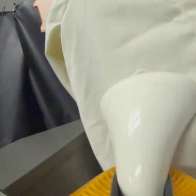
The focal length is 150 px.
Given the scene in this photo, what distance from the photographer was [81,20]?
0.202 metres

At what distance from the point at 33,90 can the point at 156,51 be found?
2.249 ft

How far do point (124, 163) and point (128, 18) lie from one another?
182 mm

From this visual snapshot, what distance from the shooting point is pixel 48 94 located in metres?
0.716

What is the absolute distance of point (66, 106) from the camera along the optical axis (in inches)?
27.73

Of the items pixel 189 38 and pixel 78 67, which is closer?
pixel 189 38

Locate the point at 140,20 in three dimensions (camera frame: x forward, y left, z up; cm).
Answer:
(15.7, -4.3, 10.9)

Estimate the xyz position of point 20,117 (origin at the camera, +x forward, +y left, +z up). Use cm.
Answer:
(65.9, 37.5, -9.5)

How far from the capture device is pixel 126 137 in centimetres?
11.8

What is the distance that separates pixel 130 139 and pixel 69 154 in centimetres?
10.6

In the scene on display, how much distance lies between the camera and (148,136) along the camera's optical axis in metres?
0.108

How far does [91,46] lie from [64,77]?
0.080 meters

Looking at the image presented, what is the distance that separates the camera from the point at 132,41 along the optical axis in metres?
0.162

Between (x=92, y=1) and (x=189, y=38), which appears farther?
(x=92, y=1)

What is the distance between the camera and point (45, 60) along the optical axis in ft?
2.279

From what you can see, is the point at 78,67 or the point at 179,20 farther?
the point at 78,67

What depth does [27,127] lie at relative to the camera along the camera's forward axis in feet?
2.184
